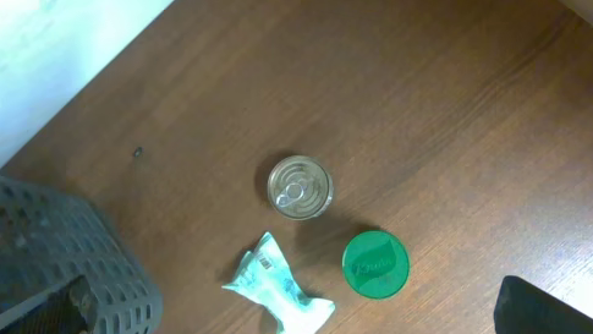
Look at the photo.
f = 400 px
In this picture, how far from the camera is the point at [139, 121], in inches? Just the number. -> 22.4
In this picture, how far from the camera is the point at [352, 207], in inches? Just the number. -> 19.1
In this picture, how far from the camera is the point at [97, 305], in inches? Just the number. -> 14.6
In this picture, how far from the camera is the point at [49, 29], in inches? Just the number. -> 19.2
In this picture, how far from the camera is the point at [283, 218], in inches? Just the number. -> 19.8
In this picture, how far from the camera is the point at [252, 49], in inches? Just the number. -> 21.5
